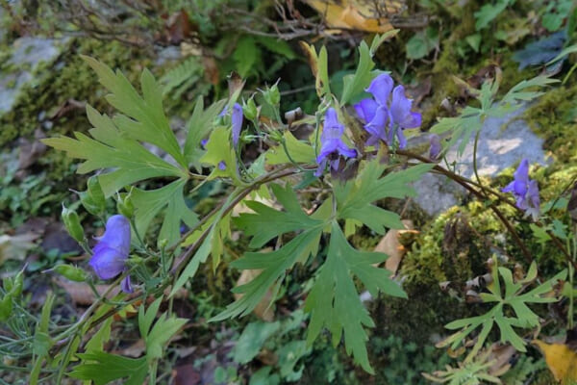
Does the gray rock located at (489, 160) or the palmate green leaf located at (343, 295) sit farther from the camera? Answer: gray rock
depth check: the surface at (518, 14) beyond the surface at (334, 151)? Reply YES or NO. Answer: YES
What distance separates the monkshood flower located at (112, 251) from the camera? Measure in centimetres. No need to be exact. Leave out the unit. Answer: 38
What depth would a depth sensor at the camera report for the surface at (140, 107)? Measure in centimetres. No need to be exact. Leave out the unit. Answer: 43
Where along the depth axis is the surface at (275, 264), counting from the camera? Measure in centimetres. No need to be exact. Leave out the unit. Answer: 40
